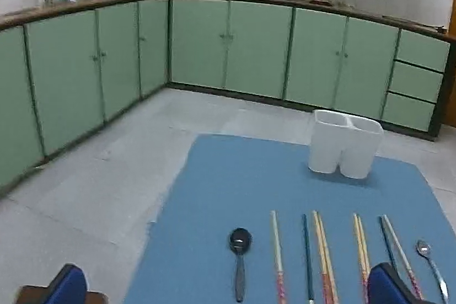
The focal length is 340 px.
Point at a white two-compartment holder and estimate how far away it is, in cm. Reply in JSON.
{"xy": [344, 144], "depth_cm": 70.2}
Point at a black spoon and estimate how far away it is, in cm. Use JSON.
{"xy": [240, 262], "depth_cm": 51.2}
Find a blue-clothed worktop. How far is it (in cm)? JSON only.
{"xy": [204, 188], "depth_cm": 67.6}
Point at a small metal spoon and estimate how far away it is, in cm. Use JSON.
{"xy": [433, 271], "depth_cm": 50.0}
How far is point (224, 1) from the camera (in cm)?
223.7
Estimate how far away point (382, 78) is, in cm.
213.4
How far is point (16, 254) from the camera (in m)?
1.103
